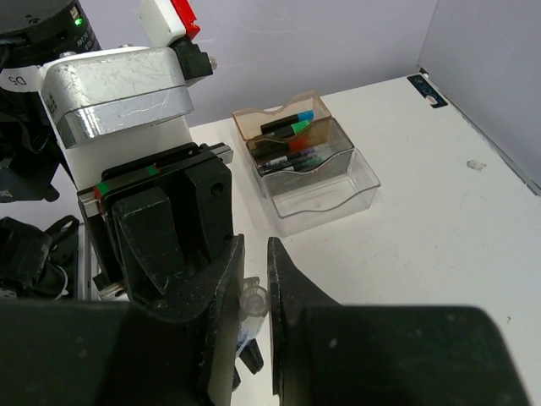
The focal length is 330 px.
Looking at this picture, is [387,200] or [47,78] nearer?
[47,78]

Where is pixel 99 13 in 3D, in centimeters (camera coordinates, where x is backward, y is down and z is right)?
(-50.0, -29.6, -26.2)

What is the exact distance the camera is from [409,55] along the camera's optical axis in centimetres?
73.6

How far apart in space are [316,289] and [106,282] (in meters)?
0.152

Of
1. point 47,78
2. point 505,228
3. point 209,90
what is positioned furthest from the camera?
point 209,90

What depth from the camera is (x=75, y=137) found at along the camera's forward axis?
0.101m

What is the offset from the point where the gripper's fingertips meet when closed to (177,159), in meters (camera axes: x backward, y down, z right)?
(-0.016, -0.041, -0.040)

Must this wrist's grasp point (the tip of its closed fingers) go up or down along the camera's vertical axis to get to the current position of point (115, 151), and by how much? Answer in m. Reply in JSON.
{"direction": "up", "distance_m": 0.041}

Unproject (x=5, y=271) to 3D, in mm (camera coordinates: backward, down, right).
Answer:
(-362, 71, -293)

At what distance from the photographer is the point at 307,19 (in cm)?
60.4

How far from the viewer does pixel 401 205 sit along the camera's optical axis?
52.2 cm

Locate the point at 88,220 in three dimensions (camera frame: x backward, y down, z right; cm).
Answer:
(-15.4, 0.6, -8.6)

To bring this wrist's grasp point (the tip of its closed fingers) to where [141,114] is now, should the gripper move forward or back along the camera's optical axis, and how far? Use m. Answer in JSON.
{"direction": "back", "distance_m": 0.043}

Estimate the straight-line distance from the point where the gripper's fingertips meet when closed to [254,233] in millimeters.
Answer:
364

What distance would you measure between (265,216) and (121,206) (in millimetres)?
394

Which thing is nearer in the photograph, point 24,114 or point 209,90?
point 24,114

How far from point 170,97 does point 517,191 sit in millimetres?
595

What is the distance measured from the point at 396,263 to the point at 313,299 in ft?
1.408

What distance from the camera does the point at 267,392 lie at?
1.293 feet

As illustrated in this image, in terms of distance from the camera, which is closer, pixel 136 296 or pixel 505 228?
pixel 136 296

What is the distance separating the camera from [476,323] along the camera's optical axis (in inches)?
1.32

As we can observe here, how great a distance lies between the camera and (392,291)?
1.478ft

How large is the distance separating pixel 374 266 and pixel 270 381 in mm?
208

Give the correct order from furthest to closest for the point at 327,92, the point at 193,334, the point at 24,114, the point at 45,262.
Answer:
1. the point at 327,92
2. the point at 45,262
3. the point at 24,114
4. the point at 193,334

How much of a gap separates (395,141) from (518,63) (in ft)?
0.733

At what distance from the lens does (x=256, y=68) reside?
65.5 centimetres

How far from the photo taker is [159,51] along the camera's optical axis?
10.9cm
